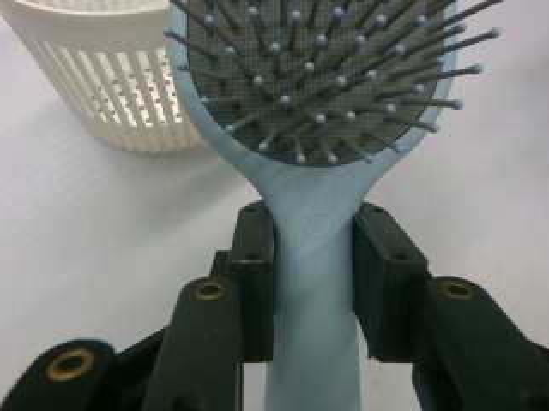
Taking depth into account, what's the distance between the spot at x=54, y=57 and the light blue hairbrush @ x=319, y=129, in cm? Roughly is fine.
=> Approximately 14 cm.
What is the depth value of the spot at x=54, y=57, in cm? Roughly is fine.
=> The camera is 17 cm from the spot at x=54, y=57.
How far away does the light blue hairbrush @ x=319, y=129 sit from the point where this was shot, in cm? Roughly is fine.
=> 8 cm from the camera.
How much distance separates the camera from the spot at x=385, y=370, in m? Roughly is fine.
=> About 0.19 m from the camera.
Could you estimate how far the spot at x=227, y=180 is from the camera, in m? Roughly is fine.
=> The depth is 0.23 m.
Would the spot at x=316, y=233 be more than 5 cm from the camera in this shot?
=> yes
